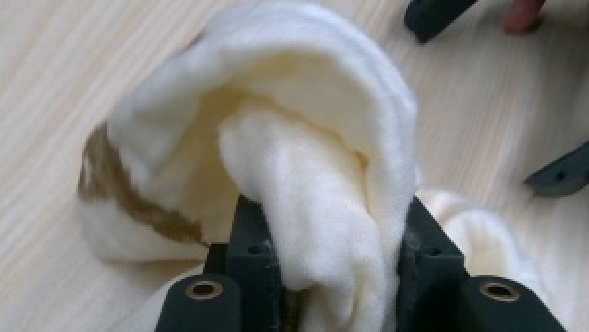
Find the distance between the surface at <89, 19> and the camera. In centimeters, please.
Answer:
Looks like 22 centimeters.
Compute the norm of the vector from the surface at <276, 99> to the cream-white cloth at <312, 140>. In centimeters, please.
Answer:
~1 centimeter
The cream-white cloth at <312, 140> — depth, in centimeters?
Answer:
Maybe 9 centimeters.
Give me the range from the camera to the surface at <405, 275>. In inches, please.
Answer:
3 inches.
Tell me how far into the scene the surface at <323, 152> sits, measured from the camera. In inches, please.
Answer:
Maybe 3 inches.
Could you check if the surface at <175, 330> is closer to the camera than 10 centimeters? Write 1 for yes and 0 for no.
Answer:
1
